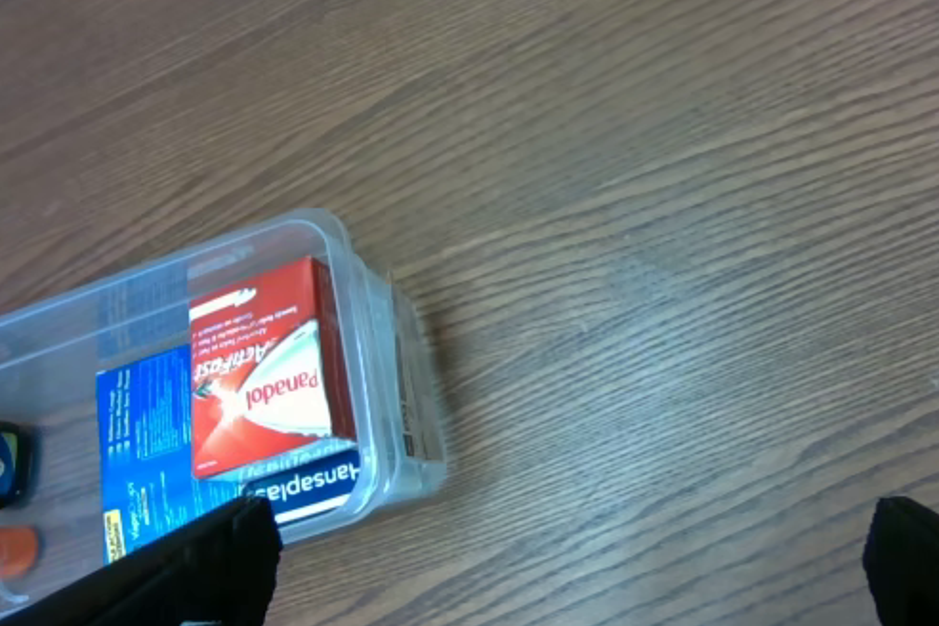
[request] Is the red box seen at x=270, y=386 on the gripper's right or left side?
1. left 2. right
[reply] 1. left
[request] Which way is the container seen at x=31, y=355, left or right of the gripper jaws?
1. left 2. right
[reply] 1. left
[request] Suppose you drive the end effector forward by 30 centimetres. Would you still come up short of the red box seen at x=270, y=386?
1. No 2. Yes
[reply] 1. No
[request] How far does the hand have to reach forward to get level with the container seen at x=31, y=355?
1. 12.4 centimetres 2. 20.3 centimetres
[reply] 2. 20.3 centimetres
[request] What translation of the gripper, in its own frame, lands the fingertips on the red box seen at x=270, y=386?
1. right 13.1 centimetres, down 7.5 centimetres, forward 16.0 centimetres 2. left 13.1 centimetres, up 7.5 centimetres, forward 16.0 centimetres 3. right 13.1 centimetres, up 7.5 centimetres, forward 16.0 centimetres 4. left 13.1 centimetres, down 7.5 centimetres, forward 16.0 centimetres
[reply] 4. left 13.1 centimetres, down 7.5 centimetres, forward 16.0 centimetres
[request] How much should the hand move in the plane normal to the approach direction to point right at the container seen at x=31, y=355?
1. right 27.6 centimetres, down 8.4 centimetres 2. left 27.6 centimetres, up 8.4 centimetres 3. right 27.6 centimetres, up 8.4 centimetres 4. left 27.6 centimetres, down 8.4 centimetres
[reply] 4. left 27.6 centimetres, down 8.4 centimetres
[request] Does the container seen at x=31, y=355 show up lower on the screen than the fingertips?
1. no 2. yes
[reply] 1. no
